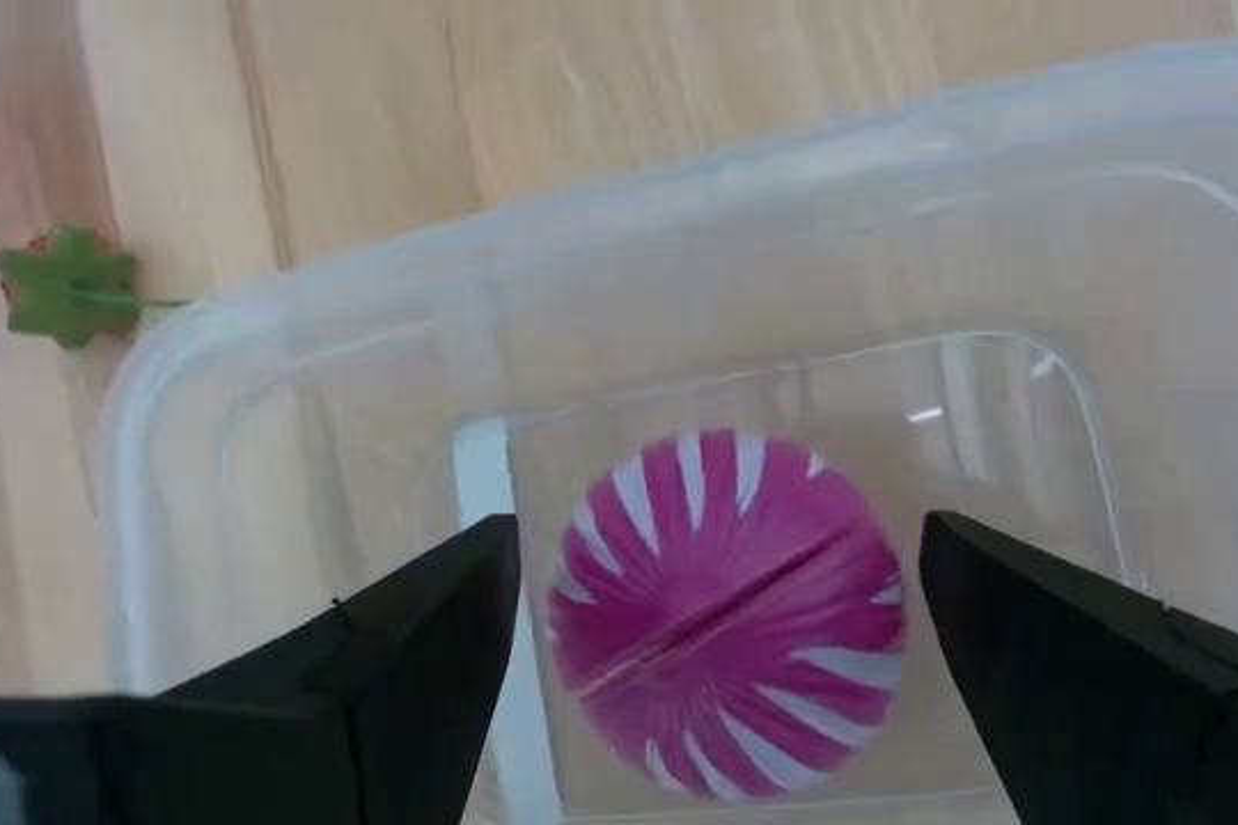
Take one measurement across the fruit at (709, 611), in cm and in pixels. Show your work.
Real span: about 4.9 cm
Opposite edges: (553, 584), (903, 645)
Span in the image = sqrt((903 - 553)^2 + (645 - 584)^2) = 355 px
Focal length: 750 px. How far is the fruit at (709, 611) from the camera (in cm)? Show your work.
Distance from the camera = focal length * real span / span in the image = 750 * 4.9 / 355 = 10.4 cm
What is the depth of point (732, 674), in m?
0.099
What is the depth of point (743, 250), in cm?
14.4
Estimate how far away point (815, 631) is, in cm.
9.8
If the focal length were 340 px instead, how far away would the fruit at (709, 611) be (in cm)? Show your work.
Distance from the camera = focal length * real span / span in the image = 340 * 4.9 / 355 = 4.7 cm
